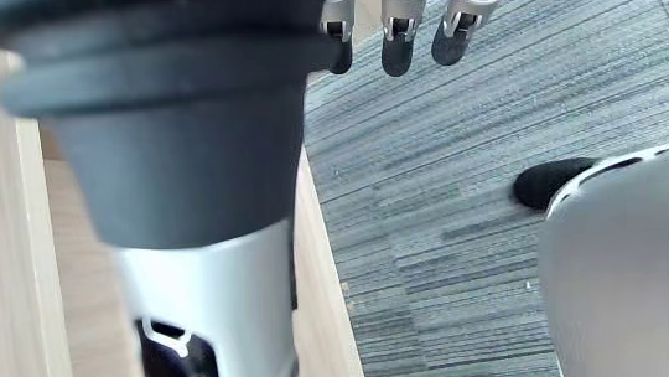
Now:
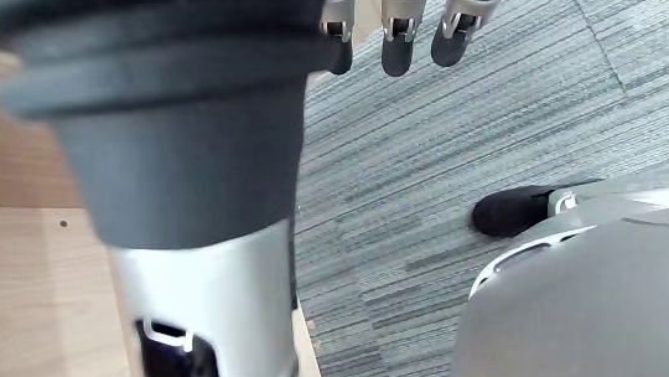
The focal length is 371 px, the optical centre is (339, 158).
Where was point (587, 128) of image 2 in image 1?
[646, 99]
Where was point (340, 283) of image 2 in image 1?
[374, 248]
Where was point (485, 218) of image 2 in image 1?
[527, 190]
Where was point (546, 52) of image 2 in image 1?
[606, 17]
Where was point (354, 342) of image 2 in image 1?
[387, 305]
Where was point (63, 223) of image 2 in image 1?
hidden
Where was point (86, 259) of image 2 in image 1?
hidden
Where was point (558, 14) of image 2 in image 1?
out of view
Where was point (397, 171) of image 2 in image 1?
[437, 140]
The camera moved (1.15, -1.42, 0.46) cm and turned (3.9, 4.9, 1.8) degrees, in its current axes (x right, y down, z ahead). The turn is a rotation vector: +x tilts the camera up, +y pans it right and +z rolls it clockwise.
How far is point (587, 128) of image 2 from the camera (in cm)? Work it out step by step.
In image 1: (646, 99)
Lens distortion: small
Corrected for the turn = (646, 99) rotated by (-3.9, -4.9, -1.8) degrees = (592, 119)
Disparity in y = 119 - 128 = -9 px, too small to triangulate
Depth by eye: about 52.3 cm
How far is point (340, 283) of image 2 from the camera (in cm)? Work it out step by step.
In image 1: (374, 248)
Lens distortion: small
Corrected for the turn = (374, 248) rotated by (-3.9, -4.9, -1.8) degrees = (346, 274)
Disparity in y = 274 - 283 = -9 px, too small to triangulate
Depth by eye: about 64.7 cm
